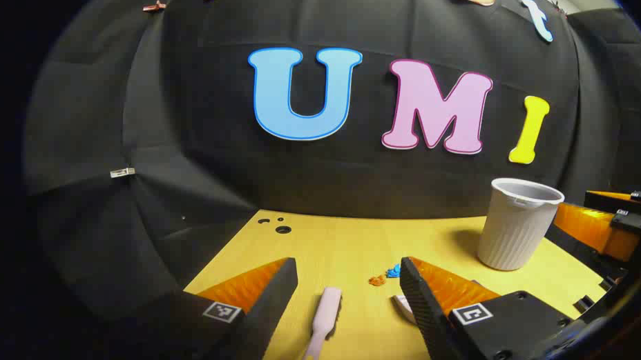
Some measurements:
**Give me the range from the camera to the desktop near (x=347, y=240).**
roughly 25.8 inches

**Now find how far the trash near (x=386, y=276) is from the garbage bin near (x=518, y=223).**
roughly 13.6 inches

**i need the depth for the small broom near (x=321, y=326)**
roughly 11.1 inches

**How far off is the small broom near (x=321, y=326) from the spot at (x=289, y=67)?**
roughly 27.5 inches

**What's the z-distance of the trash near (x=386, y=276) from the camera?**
roughly 18.8 inches

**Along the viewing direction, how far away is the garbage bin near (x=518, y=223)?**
roughly 13.3 inches

